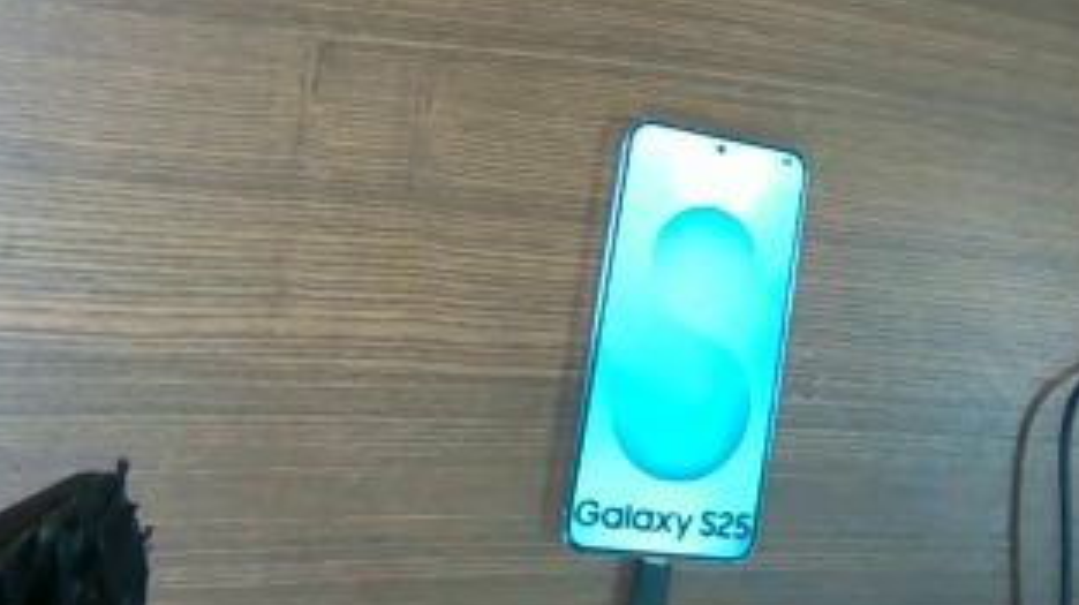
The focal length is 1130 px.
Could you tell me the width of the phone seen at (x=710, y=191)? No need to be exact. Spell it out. Seven centimetres.
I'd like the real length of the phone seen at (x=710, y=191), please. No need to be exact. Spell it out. Fourteen centimetres.
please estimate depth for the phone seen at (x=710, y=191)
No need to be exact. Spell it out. Forty centimetres.
